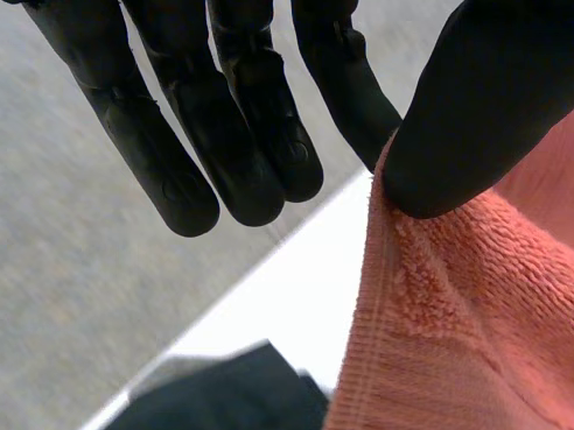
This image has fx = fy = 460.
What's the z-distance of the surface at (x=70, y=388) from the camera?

Looks like 65.1 centimeters.

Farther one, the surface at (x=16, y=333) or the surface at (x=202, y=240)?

My answer is the surface at (x=202, y=240).

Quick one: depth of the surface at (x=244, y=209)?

13.1 centimeters.

